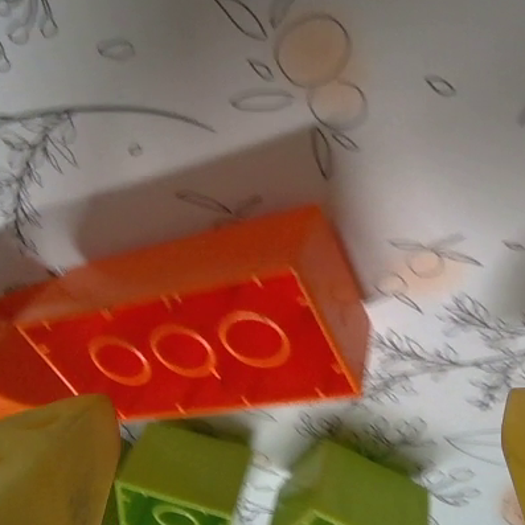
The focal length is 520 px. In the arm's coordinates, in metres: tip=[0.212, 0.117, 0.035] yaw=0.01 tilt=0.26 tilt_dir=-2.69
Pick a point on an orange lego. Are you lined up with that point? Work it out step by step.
Orange lego: at (240, 316)
Where the gripper would land: (314, 399)
Gap right in the image ~ -0.013 m
Gap up in the image ~ 0.017 m
Image right, in the arm's axes = (cos(yaw), sin(yaw)) = (cos(0.01), sin(0.01)) = (1.000, 0.010)
Image up, in the arm's axes = (-sin(yaw), cos(yaw)) = (-0.010, 1.000)
Move = gap right * image right + gap up * image up = -0.013 * (1.000, 0.010) + 0.017 * (-0.010, 1.000) = (-0.013, 0.017) m
Goal = tip + move = (0.212, 0.117) + (-0.013, 0.017) = (0.199, 0.134) m
Length of the move = sqrt((-0.013)**2 + 0.017**2) = 0.021 m
Lined up (within 0.02 m)? 0.021 >= 0.02, so no
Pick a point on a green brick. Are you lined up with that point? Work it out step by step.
Green brick: at (336, 492)
Where the gripper would land: (314, 399)
Gap right in the image ~ 0.004 m
Gap up in the image ~ -0.042 m
Image right, in the arm's axes = (cos(yaw), sin(yaw)) = (cos(0.01), sin(0.01)) = (1.000, 0.010)
Image up, in the arm's axes = (-sin(yaw), cos(yaw)) = (-0.010, 1.000)
Move = gap right * image right + gap up * image up = 0.004 * (1.000, 0.010) + (-0.042) * (-0.010, 1.000) = (0.004, -0.042) m
Goal = tip + move = (0.212, 0.117) + (0.004, -0.042) = (0.216, 0.075) m
Length of the move = sqrt(0.004**2 + (-0.042)**2) = 0.042 m
Lined up (within 0.02 m)? 0.042 >= 0.02, so no
